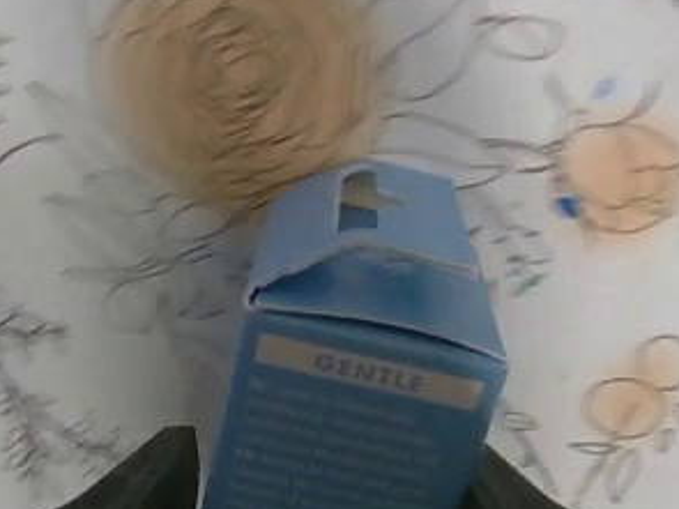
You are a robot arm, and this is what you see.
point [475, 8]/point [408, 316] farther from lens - point [475, 8]
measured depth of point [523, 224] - 0.137 m
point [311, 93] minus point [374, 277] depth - 0.022 m
